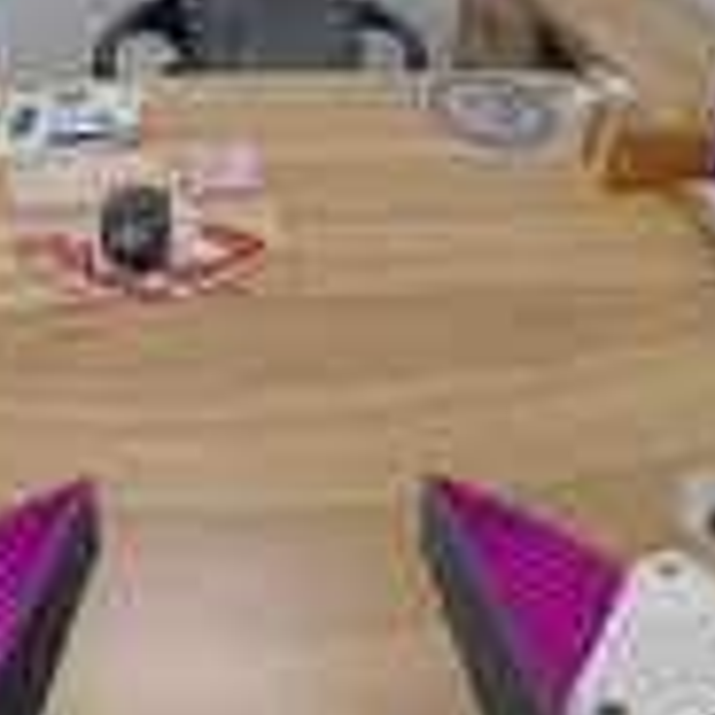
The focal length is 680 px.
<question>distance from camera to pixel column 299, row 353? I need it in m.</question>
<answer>0.497 m</answer>
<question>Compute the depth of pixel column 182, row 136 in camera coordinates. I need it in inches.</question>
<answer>26.4 in</answer>
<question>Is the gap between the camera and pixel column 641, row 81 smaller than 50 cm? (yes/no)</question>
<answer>no</answer>
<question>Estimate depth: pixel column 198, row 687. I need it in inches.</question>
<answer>13.2 in</answer>
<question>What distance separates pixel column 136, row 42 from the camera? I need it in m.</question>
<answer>1.775 m</answer>
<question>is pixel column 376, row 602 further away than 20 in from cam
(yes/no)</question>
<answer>no</answer>
